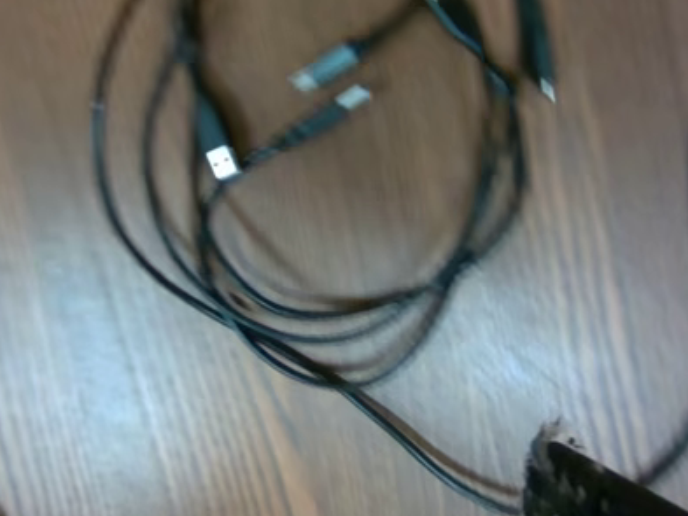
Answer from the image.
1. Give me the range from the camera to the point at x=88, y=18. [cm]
27.5 centimetres
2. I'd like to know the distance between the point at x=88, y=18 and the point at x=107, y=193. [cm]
8.9 centimetres
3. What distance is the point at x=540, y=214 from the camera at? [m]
0.274 metres
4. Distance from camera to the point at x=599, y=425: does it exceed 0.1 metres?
Yes
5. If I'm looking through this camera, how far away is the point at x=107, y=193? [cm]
28.7 centimetres
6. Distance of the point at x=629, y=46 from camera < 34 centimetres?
Yes
